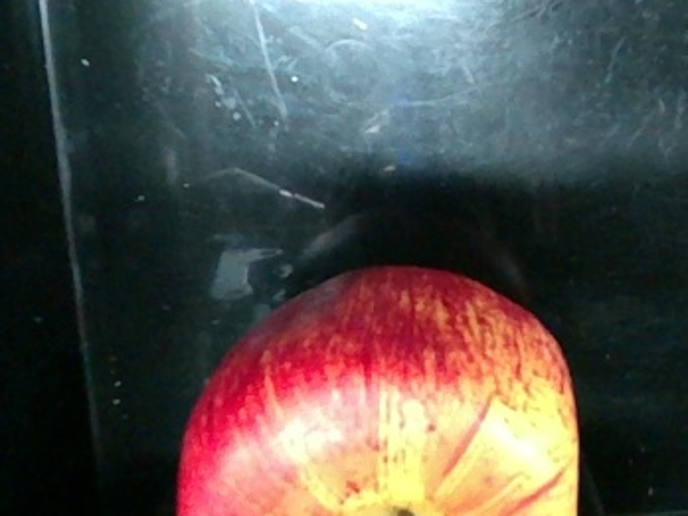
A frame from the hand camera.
Taking depth into account, what's the distance between the point at (406, 374) and the point at (418, 161)?
A. 7.0 centimeters
B. 4.3 centimeters
C. 2.6 centimeters
Answer:
A
How far away from the viewer does the point at (631, 416) sit?
A. 17.4 centimeters
B. 36.3 centimeters
Answer:
A
What depth would a depth sensor at the camera report for the point at (513, 198)?
A. 10.2 centimeters
B. 16.5 centimeters
Answer:
B
If you measured straight from the point at (550, 269) to the point at (609, 370) with a ruler, what would you get?
A. 2.8 centimeters
B. 0.9 centimeters
C. 1.6 centimeters
Answer:
A
How far does the point at (418, 161) lie from the point of view of this shot?
A. 8.1 centimeters
B. 4.0 centimeters
C. 16.5 centimeters
Answer:
C
Is the point at (406, 374) nearer to the point the photo was taken from than the point at (609, 370)?
A. Yes
B. No
Answer:
A
I'd like the distance from the camera to the point at (64, 91).
A. 8.8 centimeters
B. 4.7 centimeters
C. 16.7 centimeters
D. 2.5 centimeters
Answer:
C
